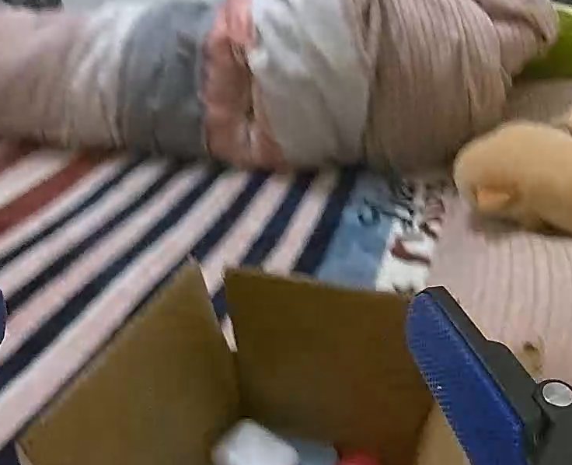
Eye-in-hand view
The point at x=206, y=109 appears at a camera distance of 69 cm.
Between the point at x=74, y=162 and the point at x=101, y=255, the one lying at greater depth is the point at x=74, y=162.
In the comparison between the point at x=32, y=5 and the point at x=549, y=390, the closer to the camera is the point at x=549, y=390.
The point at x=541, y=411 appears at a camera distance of 7 cm.
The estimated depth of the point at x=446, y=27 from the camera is 56 cm.
